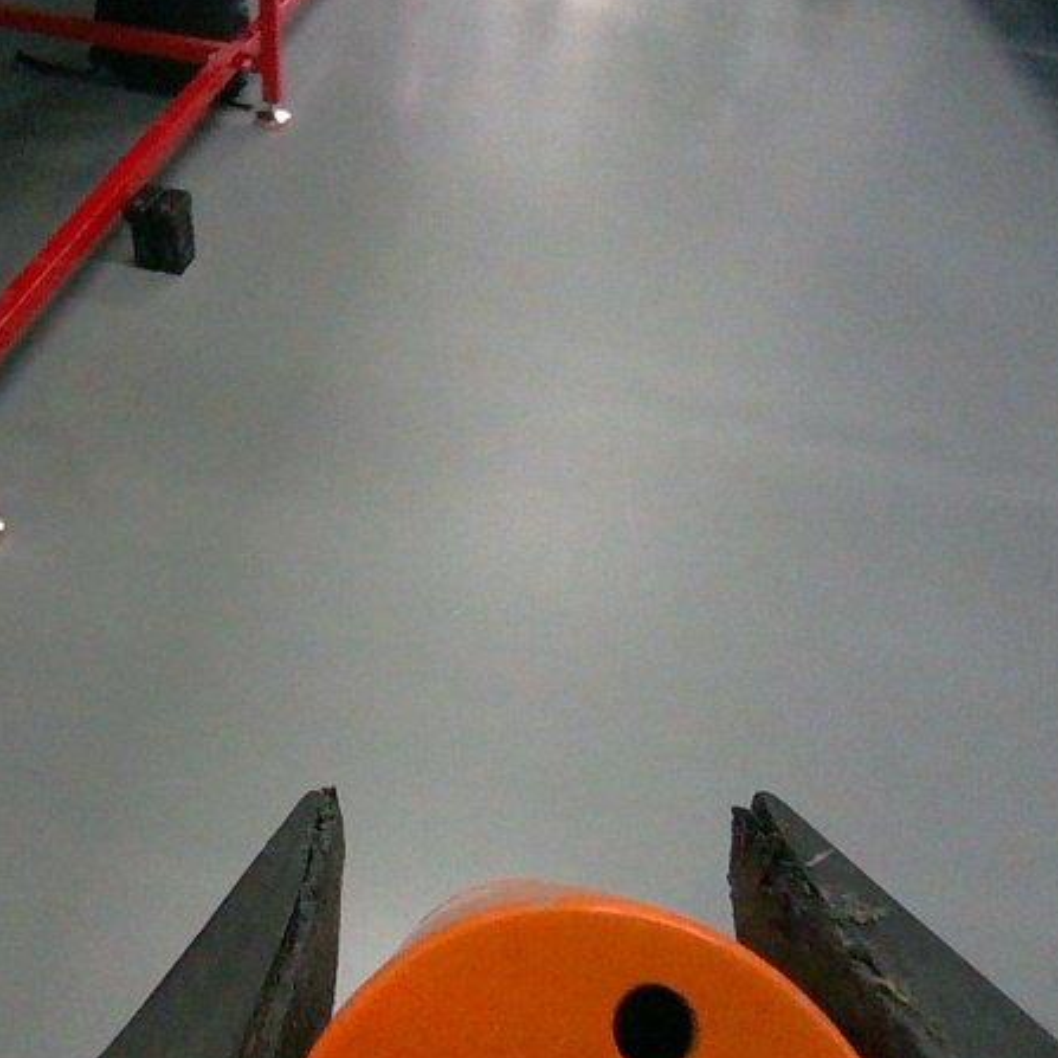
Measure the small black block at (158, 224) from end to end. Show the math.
Physical size ≈ 14.9 cm
Edge pixels: (158, 188), (158, 271)
Size in pixels = 271 - 188 = 83 px
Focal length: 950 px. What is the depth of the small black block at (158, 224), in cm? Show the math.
Depth = focal length × physical size / size in pixels = 950 × 14.9 / 83 = 170.5 cm
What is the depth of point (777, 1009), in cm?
6.8
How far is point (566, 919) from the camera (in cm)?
6.6
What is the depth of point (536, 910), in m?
0.07
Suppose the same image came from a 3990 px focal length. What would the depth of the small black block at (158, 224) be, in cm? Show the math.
Depth = focal length × physical size / size in pixels = 3990 × 14.9 / 83 = 716.3 cm
